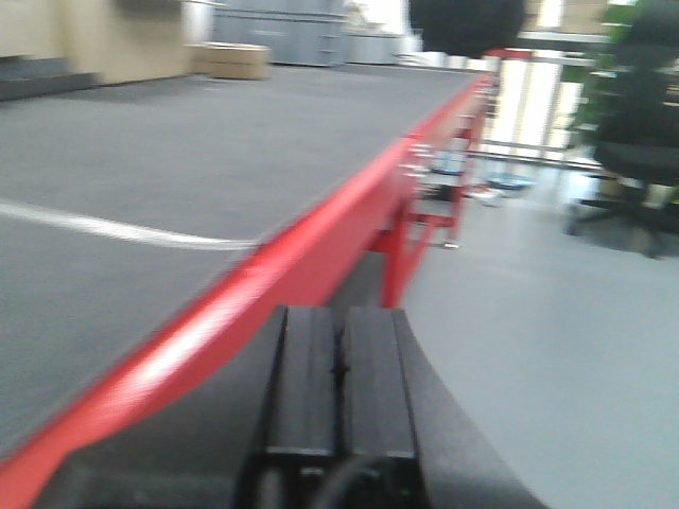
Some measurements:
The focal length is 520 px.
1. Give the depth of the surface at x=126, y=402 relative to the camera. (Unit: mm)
281
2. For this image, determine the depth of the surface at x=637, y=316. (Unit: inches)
94.9
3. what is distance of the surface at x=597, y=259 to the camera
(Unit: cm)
299.1
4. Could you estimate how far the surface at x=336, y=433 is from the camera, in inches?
3.2
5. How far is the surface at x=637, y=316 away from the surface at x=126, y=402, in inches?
103.6
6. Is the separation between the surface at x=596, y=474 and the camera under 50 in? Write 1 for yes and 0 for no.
0
